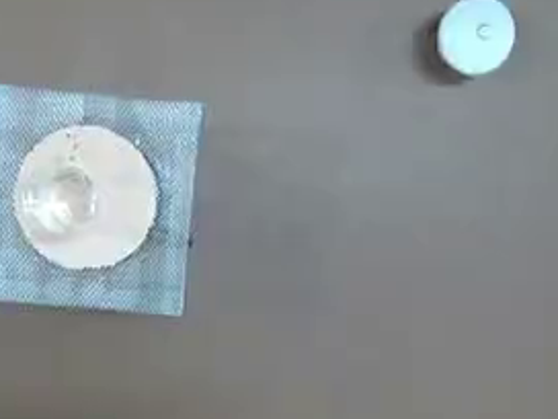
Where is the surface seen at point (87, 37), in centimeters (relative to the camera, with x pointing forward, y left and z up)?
(58.5, 14.0, 12.3)

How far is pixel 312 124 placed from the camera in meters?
0.60

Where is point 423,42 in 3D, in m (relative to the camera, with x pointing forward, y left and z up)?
(0.609, -0.102, 0.118)

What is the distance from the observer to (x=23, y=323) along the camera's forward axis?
0.58 meters

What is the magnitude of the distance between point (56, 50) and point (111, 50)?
40 millimetres

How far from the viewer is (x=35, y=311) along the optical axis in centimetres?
58.0

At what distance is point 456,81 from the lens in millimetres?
611

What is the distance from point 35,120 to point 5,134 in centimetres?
2.0

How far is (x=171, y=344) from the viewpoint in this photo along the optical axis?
23.24 inches

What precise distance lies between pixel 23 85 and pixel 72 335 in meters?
0.19

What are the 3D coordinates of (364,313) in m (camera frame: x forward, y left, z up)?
(0.604, -0.063, -0.079)

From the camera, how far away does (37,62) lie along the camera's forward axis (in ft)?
1.91

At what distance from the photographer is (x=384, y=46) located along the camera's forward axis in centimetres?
60.6

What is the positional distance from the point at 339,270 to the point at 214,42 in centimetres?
19.0

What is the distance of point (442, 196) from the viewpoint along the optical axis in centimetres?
61.0

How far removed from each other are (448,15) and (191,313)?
274 millimetres

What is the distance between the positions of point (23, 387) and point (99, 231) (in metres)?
0.19

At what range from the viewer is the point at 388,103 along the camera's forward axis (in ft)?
1.99
